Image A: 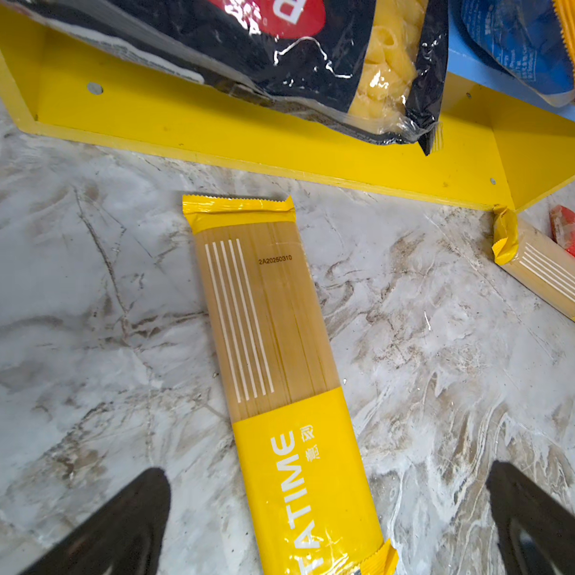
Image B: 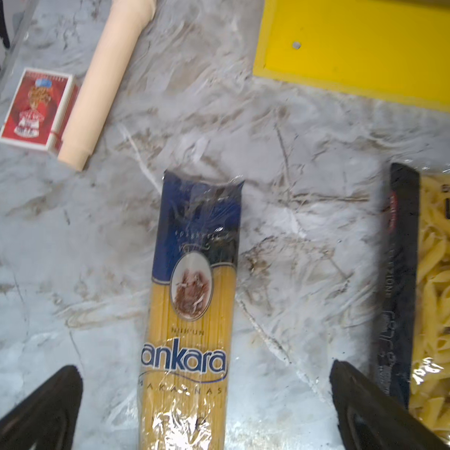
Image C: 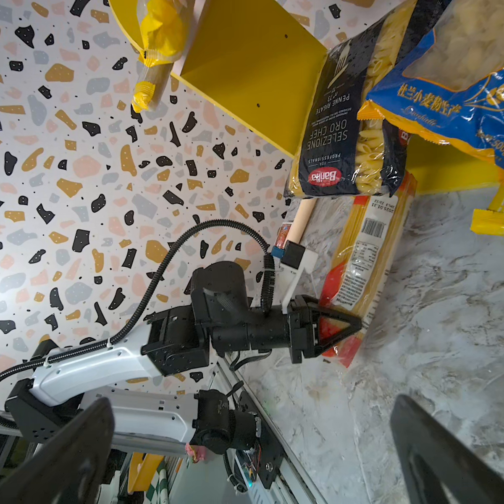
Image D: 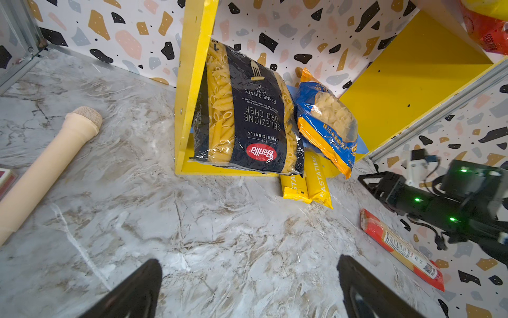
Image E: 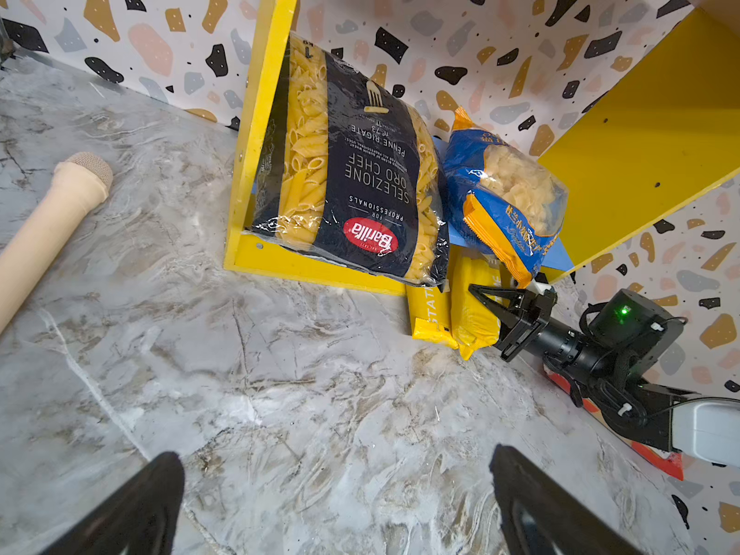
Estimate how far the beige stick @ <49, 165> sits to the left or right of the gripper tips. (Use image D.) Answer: The TCP must translate sideways to align with the beige stick @ <49, 165>, by 0.312 metres left.
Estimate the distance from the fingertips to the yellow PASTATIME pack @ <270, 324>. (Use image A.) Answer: The distance separating the yellow PASTATIME pack @ <270, 324> from the fingertips is 0.156 metres.
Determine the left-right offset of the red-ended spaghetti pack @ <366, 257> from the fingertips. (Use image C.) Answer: The left-right offset of the red-ended spaghetti pack @ <366, 257> with respect to the end effector is 0.159 metres right.
